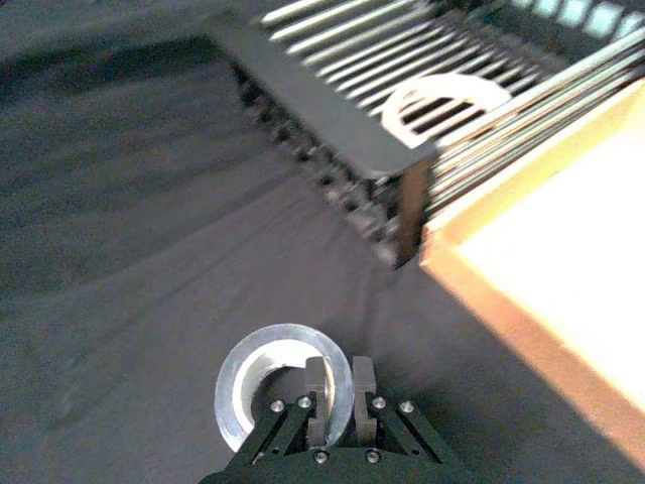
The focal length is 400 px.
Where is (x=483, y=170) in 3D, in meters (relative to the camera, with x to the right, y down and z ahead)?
(0.094, -0.046, 0.235)

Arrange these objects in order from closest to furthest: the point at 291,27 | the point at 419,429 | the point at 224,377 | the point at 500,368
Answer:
the point at 419,429, the point at 224,377, the point at 500,368, the point at 291,27

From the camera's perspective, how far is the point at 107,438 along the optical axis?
20.8 centimetres

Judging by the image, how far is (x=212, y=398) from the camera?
21.3cm

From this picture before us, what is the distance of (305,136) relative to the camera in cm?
29.3

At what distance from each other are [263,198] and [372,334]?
134 millimetres

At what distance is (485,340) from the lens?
0.701 feet

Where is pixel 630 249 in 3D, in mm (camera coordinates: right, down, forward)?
(182, 1, 234)

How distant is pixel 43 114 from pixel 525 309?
47.3cm

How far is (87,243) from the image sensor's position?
11.47 inches

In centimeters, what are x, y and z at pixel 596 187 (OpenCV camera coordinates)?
(18.2, -4.1, 26.3)

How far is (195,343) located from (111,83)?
0.34 m

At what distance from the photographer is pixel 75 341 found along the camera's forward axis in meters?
0.24

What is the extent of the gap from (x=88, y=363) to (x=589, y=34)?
1.360 ft

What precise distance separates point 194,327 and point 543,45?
0.35 meters

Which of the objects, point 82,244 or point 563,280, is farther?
point 82,244

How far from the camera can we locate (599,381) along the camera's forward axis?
0.549 ft

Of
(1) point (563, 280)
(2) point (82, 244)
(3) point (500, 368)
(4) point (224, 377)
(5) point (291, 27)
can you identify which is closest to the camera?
(4) point (224, 377)

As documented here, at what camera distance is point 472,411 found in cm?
19.4

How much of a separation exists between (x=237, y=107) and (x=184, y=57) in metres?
0.13

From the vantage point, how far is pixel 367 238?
10.33 inches

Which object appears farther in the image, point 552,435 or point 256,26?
point 256,26

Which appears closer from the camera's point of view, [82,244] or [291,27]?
[82,244]
